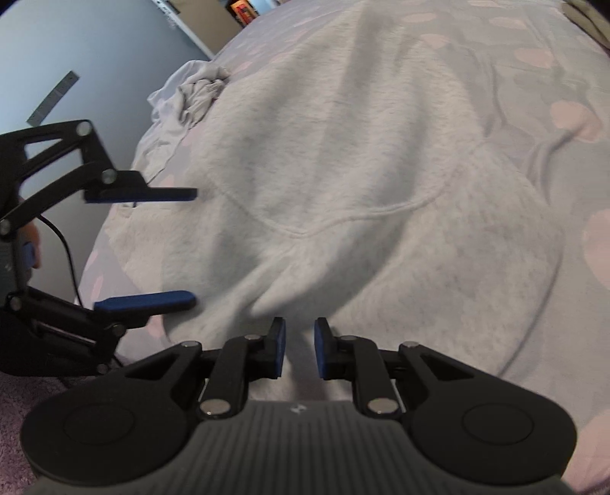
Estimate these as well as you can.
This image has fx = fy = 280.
> Taking 950 mm as the threshold, is the crumpled pale garment at (x=201, y=95) beyond it from the camera? (Y/N)
N
> delta depth the spot at (x=125, y=57) vs the spot at (x=373, y=279)? (Unit: mm)
Roughly 993 mm.
> How far is the spot at (x=319, y=24) from where the picture was taken? (Unit: mm)
Estimated at 544 mm.
